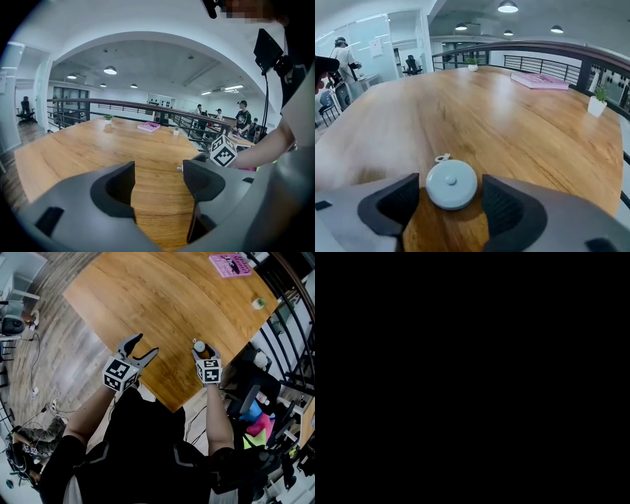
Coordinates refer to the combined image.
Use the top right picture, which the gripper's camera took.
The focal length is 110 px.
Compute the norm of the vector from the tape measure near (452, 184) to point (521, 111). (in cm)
21.7 centimetres
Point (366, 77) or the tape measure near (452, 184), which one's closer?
The tape measure near (452, 184).
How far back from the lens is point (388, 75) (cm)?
Close to 215.6 centimetres.
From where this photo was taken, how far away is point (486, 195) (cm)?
I'd estimate 8.7 centimetres.
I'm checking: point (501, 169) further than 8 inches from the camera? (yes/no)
No
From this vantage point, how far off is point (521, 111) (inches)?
I'd say 9.6 inches.
